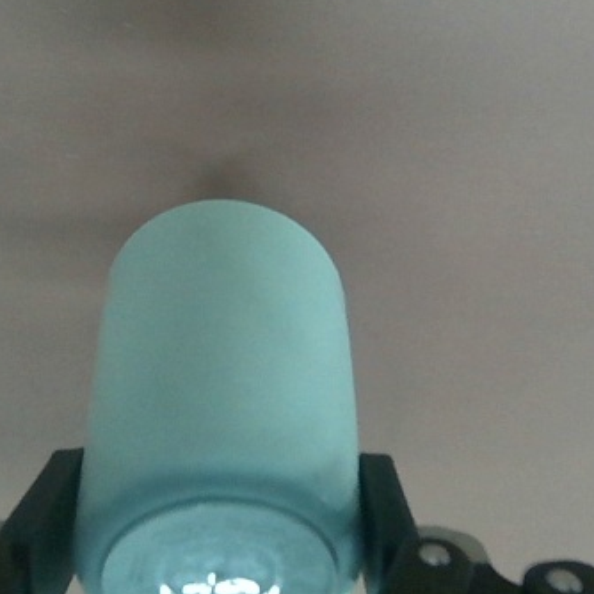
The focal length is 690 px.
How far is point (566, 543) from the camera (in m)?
0.386
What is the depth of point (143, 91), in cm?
25.8
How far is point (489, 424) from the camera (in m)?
0.342
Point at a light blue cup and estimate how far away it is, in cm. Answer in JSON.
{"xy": [219, 525], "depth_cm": 12.3}
